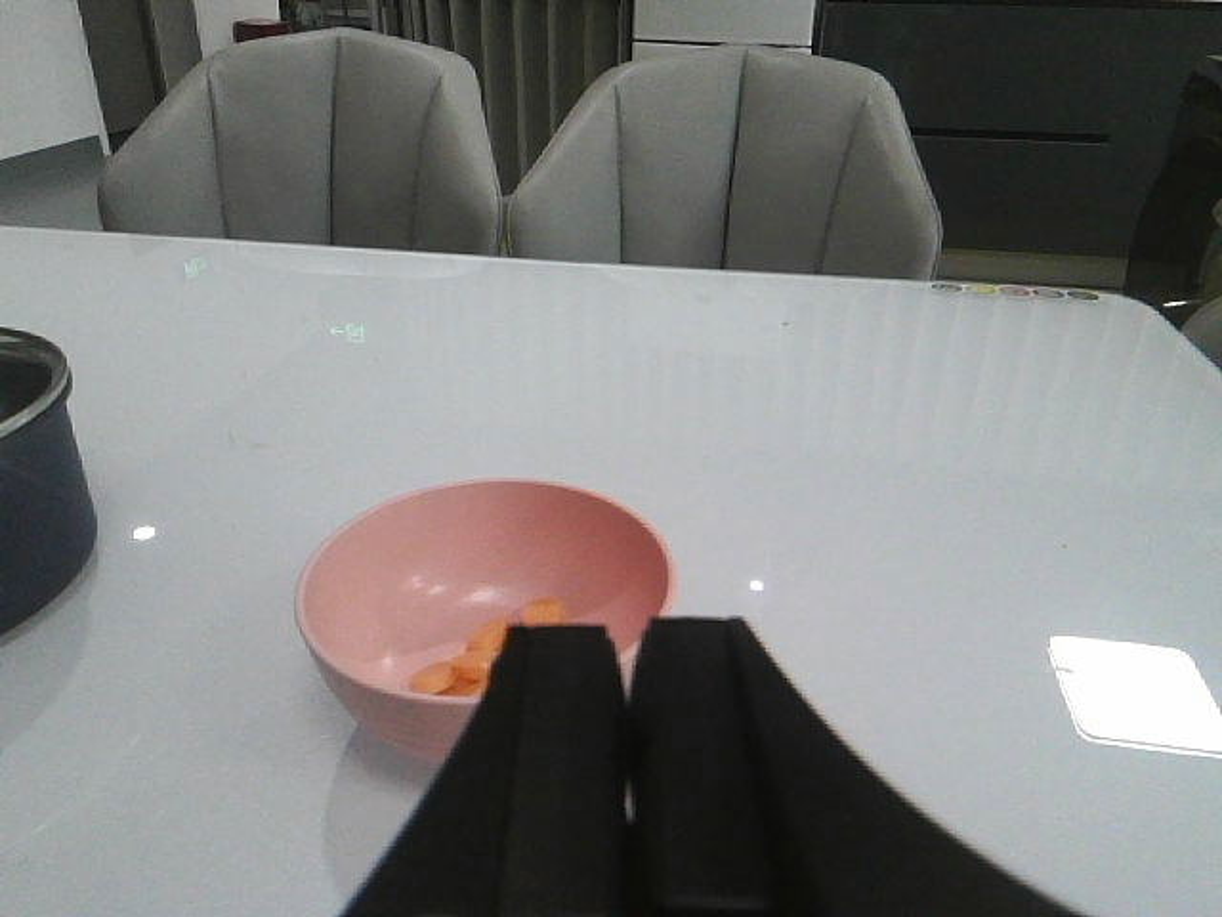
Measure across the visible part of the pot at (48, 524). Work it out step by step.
Actual size ≈ 12.1 cm
Edges: (48, 342), (48, 600)
Size in pixels = 600 − 342 = 258 px
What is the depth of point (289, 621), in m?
0.409
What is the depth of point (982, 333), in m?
0.728
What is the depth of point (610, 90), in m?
1.106
